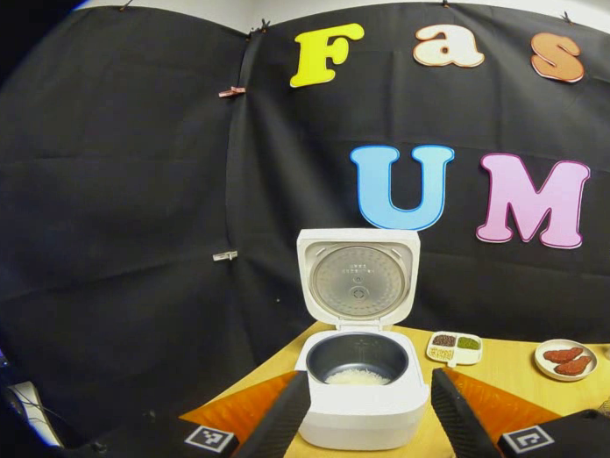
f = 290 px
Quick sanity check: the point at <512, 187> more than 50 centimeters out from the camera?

yes

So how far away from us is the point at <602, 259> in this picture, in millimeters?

Maybe 495 millimeters.

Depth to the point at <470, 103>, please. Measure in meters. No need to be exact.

0.67 meters, roughly.

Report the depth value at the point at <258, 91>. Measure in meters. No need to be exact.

Depth: 1.01 meters.

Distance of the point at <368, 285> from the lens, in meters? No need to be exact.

About 0.56 meters.

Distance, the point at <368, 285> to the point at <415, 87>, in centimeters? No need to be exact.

~71 centimeters

